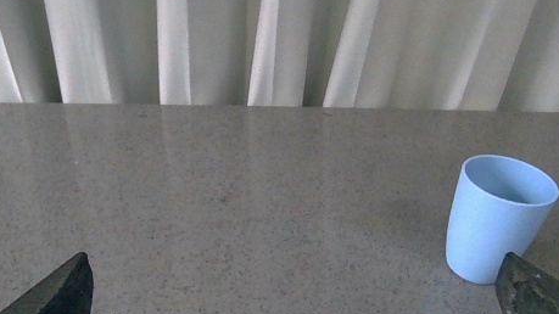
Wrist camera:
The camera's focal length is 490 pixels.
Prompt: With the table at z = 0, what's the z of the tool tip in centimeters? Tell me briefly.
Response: I'd estimate 24.7 cm.

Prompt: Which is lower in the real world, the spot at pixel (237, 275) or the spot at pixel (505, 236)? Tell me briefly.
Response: The spot at pixel (237, 275) is lower.

